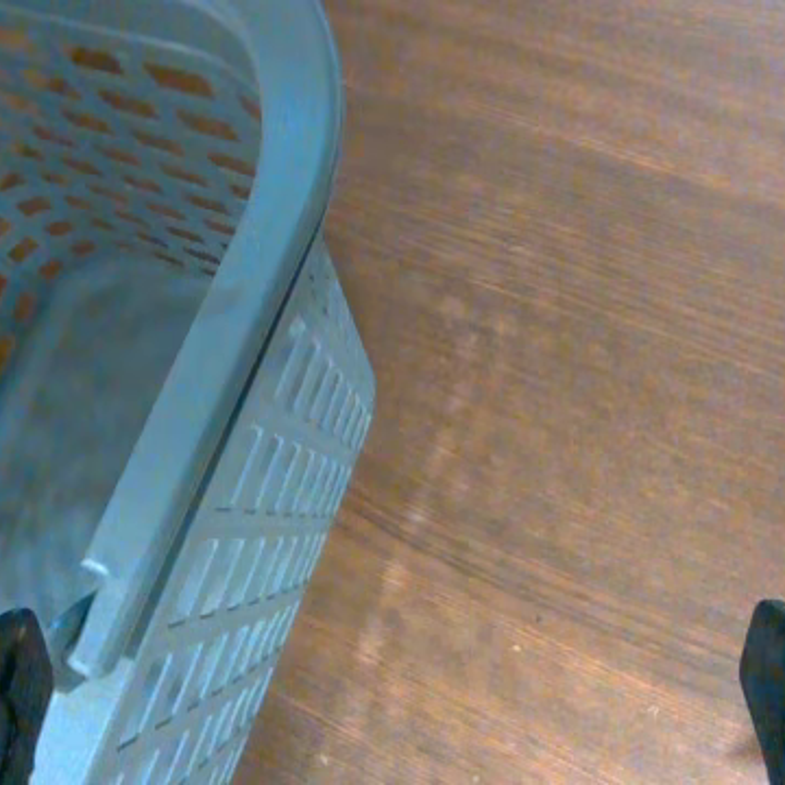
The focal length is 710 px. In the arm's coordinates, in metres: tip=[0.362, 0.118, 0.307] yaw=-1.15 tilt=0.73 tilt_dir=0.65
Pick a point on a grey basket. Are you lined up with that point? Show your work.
Grey basket: pixel (38, 384)
Going straight down, the gripper lands at: (507, 591)
Error right in the picture ≈ -0.285 m
Error up in the picture ≈ 0.120 m
Picture right, in the arm's axes = (cos(yaw), sin(yaw)) = (cos(-1.15), sin(-1.15)) = (0.408, -0.913)
Picture up, in the arm's axes = (-sin(yaw), cos(yaw)) = (0.913, 0.408)
Move = error right * picture right + error up * picture up = -0.285 * (0.408, -0.913) + 0.120 * (0.913, 0.408) = (-0.007, 0.309) m
Goal = tip + move = (0.362, 0.118) + (-0.007, 0.309) = (0.355, 0.427) m
Distance to move = sqrt((-0.007)^2 + 0.309^2) = 0.309 m
Lined up (within 0.02 m)? 0.309 >= 0.02, so no
